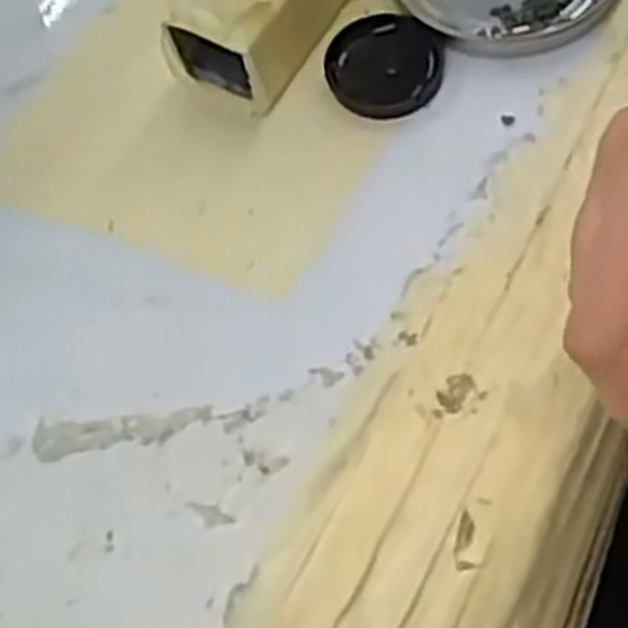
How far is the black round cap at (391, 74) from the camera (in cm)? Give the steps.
Edges: (323, 67), (444, 67)
Actual span ≈ 3.7 cm
Apparent span = 444 - 323 = 121 px
Focal length ≈ 1120 px
Distance from the camera = focal length · actual span / apparent span = 1120 · 3.7 / 121 = 34.2 cm
